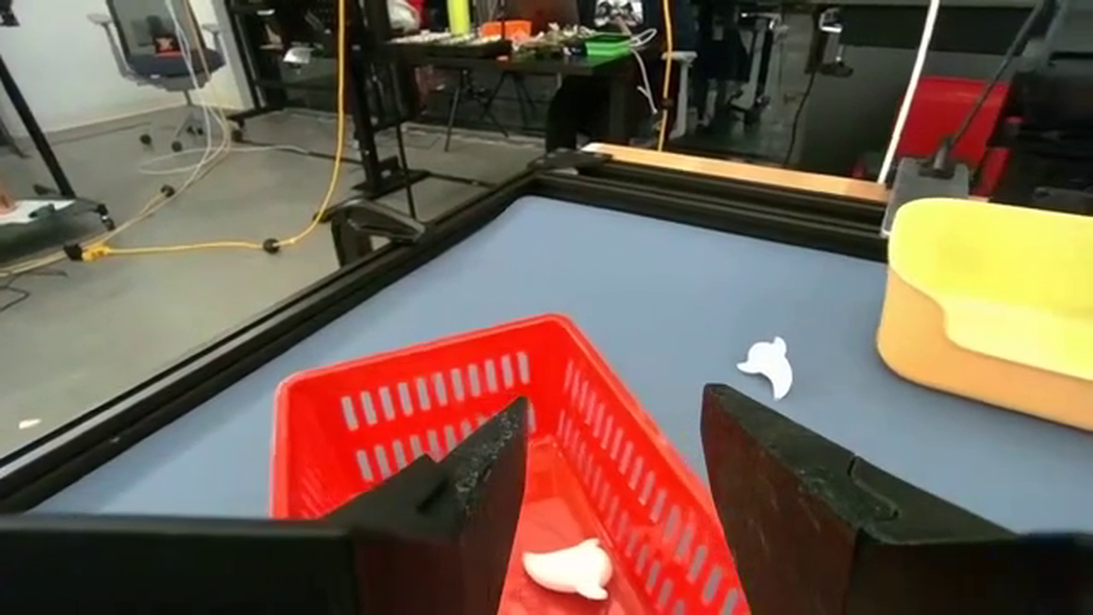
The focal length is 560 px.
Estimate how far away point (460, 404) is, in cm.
22.6
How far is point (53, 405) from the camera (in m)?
1.535
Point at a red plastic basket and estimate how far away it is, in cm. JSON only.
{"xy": [385, 409], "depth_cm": 21.4}
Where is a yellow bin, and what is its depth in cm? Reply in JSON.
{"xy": [969, 287], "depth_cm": 31.6}
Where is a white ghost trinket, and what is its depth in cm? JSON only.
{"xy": [769, 364], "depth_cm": 28.2}
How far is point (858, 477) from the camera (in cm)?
6.6
